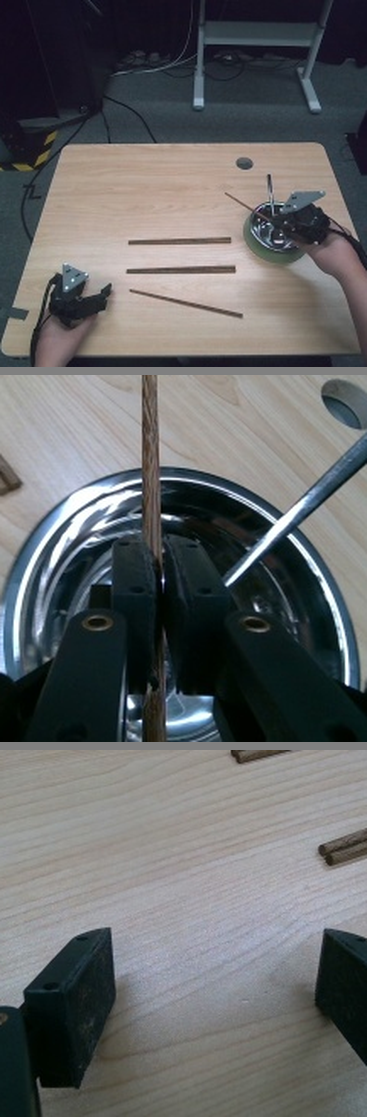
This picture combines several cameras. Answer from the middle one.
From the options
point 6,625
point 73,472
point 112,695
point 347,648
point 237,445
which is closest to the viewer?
point 112,695

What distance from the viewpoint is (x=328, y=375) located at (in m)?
0.316

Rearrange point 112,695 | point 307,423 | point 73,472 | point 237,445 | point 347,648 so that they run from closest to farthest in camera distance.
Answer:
point 112,695 → point 347,648 → point 73,472 → point 237,445 → point 307,423

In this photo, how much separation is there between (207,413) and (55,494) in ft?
0.404

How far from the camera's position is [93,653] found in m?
0.062

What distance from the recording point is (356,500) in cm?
27.0

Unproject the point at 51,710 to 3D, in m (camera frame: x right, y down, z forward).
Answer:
(-0.019, 0.022, 0.050)

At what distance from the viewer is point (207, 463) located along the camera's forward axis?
0.781ft

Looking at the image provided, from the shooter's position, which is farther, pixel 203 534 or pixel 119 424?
pixel 119 424

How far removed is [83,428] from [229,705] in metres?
0.190

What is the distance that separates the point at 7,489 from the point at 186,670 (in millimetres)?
151

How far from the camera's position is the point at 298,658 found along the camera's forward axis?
0.218ft

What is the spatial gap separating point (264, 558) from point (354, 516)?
0.393 feet

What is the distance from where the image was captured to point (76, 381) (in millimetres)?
227

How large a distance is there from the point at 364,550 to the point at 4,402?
0.794 feet

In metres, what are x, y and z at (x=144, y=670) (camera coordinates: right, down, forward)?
(-0.009, 0.024, 0.079)

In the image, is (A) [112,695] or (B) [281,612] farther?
(B) [281,612]

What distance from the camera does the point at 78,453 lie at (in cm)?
20.8

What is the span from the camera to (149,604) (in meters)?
0.078

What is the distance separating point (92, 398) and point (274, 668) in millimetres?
215

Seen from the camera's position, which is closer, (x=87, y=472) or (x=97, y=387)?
(x=87, y=472)

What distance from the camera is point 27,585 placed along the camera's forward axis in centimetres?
12.2

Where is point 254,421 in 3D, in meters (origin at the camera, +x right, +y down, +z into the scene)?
(0.048, -0.096, 0.267)
